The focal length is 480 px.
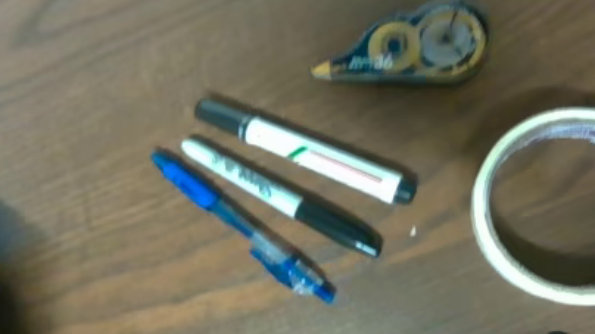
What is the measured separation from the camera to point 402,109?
0.883ft

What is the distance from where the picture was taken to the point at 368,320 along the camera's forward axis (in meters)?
0.25

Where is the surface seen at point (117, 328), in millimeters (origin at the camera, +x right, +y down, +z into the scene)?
(-112, 101, 291)

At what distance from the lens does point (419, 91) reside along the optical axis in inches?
10.59

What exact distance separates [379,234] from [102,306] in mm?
180

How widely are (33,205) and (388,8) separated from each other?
267 millimetres

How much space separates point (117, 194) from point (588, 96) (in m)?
0.28

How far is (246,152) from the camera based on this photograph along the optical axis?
0.29 metres

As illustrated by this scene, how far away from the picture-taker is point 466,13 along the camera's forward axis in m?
0.26

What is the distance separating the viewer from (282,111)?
0.29 m

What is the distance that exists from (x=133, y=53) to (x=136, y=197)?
3.93 inches

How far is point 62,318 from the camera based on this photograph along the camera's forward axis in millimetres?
303

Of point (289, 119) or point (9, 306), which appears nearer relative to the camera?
point (289, 119)

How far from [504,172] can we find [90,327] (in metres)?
0.26

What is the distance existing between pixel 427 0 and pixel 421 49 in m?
0.04

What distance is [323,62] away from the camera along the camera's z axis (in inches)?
11.39

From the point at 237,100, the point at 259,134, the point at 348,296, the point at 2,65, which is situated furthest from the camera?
the point at 2,65

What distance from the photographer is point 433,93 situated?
0.27 m

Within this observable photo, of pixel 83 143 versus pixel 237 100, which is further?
pixel 83 143

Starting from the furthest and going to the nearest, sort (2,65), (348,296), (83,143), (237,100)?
(2,65)
(83,143)
(237,100)
(348,296)

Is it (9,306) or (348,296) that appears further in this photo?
(9,306)

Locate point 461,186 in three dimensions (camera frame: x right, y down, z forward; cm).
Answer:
(8.7, 1.0, 25.2)

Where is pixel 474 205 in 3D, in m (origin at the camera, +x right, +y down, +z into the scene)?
(0.085, 0.018, 0.225)
